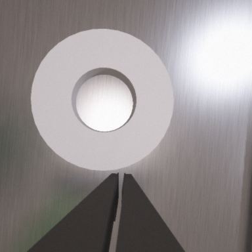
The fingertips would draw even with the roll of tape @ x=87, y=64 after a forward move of 9mm.
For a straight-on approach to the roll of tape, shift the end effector 16mm to the left and 61mm up.
